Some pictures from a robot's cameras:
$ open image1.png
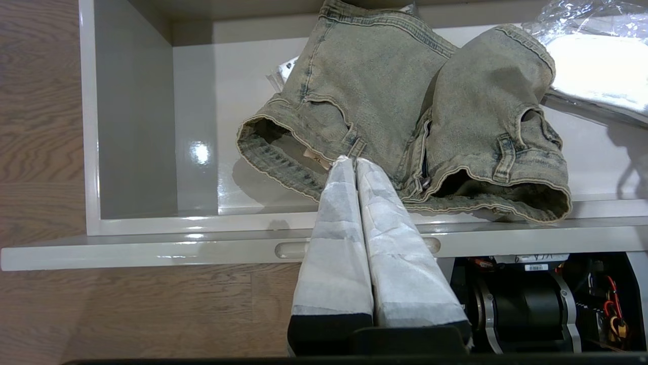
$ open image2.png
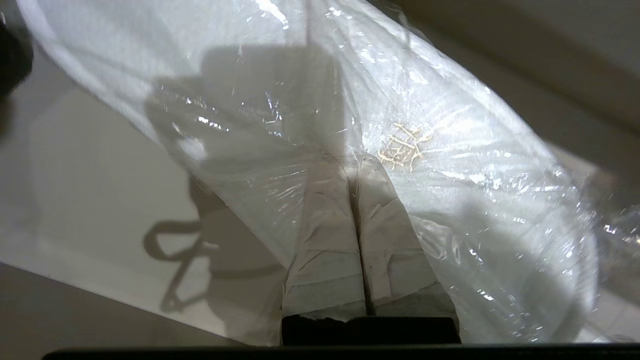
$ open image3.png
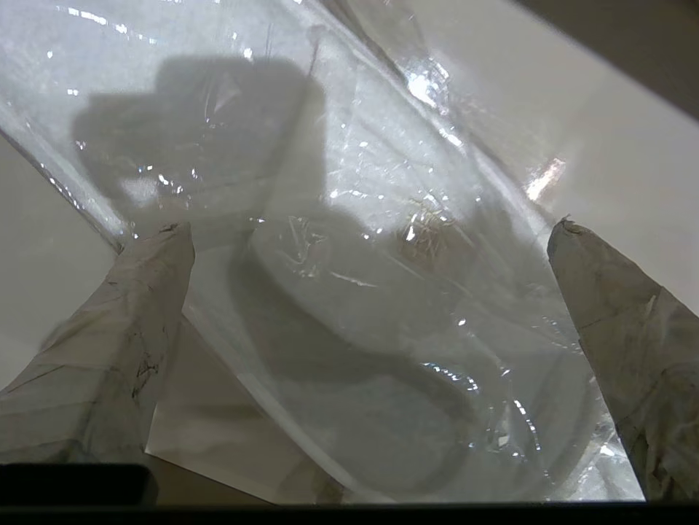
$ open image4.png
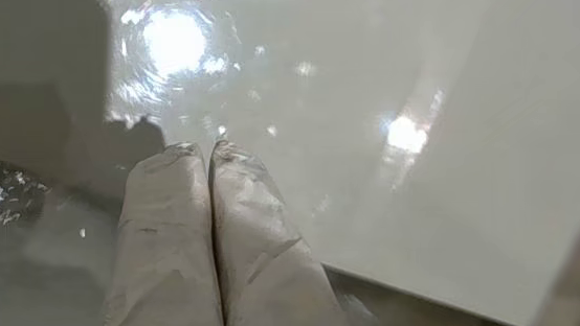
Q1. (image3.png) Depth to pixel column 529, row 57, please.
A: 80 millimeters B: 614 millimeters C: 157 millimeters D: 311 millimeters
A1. C: 157 millimeters

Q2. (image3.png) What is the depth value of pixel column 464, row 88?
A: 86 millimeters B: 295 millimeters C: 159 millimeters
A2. C: 159 millimeters

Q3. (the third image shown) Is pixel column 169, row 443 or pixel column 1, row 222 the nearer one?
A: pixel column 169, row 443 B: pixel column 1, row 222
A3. B: pixel column 1, row 222

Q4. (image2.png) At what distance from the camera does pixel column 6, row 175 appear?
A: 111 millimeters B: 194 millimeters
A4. B: 194 millimeters

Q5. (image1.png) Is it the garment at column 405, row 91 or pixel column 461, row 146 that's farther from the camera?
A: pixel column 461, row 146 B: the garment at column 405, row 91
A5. B: the garment at column 405, row 91

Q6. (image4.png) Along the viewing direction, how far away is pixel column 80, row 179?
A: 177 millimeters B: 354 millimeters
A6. A: 177 millimeters

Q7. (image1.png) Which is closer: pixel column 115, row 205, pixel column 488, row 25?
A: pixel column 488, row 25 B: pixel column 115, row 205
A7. B: pixel column 115, row 205

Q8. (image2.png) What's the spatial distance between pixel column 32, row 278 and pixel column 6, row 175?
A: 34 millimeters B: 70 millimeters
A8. B: 70 millimeters

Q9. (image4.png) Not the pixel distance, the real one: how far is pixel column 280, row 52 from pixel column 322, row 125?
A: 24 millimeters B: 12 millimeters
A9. A: 24 millimeters

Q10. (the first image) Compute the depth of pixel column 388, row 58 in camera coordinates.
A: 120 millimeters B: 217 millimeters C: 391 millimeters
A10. C: 391 millimeters

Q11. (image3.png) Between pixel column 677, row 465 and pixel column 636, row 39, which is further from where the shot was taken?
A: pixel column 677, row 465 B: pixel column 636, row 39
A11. B: pixel column 636, row 39

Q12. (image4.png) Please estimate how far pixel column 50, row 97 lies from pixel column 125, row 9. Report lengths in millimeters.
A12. 30 millimeters

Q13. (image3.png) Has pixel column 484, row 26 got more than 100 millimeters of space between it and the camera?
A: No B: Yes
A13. B: Yes

